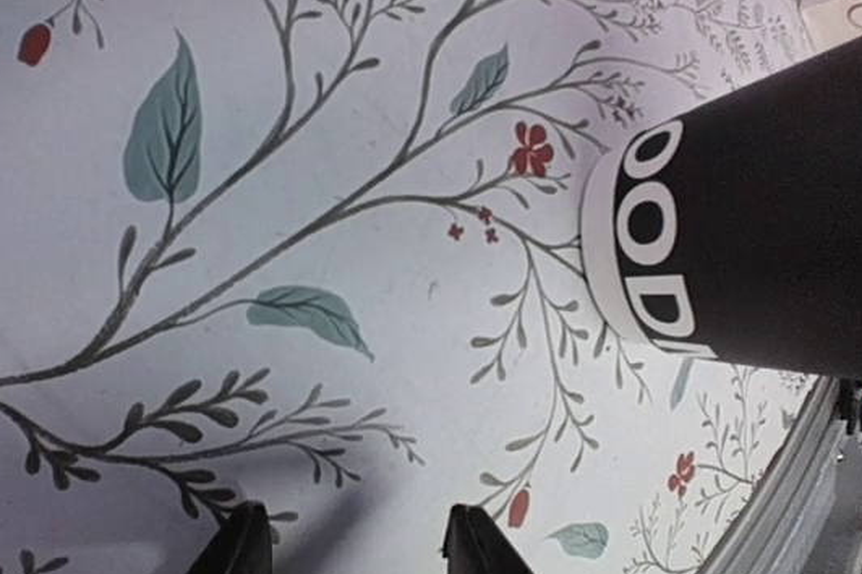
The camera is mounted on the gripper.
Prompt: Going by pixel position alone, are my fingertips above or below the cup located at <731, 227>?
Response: In the picture, the fingertips are below the cup located at <731, 227>.

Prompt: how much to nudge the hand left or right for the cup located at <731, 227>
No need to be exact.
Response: Close to 8 centimeters to the right.

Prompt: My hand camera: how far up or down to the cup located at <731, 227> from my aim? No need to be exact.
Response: Go 5 centimeters up.

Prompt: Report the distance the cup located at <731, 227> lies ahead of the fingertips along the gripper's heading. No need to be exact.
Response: 3 centimeters more.

